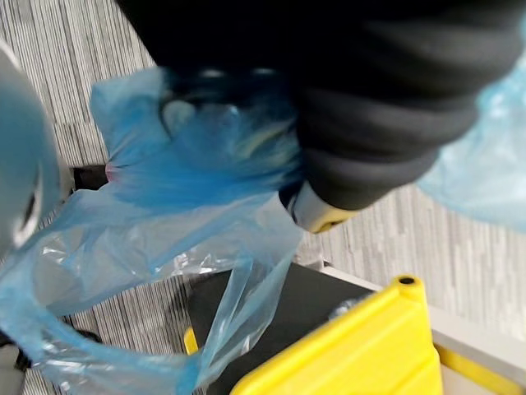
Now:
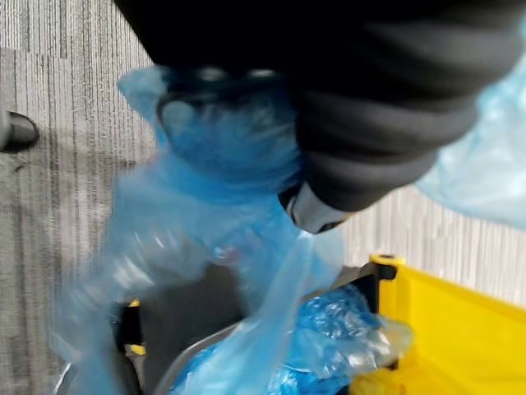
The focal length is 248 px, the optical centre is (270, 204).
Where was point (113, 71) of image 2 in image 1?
hidden
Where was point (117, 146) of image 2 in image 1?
hidden
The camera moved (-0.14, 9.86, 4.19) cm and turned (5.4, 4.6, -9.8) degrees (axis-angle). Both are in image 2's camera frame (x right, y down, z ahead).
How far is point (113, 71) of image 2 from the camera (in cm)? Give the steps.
In image 1: hidden, so can't triangulate
Estimated depth: about 49.5 cm
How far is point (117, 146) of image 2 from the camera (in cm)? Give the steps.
In image 1: hidden, so can't triangulate
Estimated depth: about 50.4 cm
